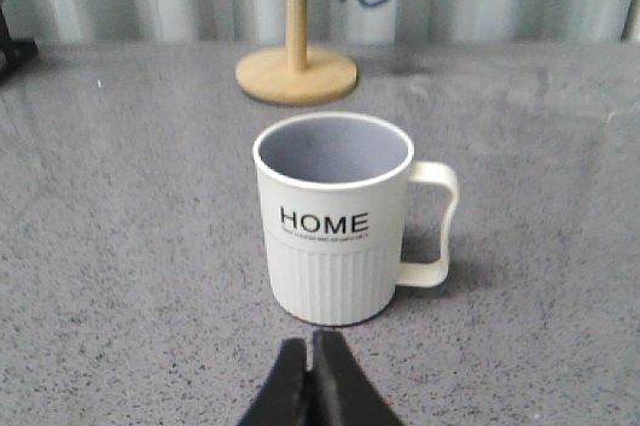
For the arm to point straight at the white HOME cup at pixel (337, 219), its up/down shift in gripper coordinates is 0.025 meters down.
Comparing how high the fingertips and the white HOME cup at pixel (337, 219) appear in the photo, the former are lower.
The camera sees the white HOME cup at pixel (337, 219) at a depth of 0.274 meters.
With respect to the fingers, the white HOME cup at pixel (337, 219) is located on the right.
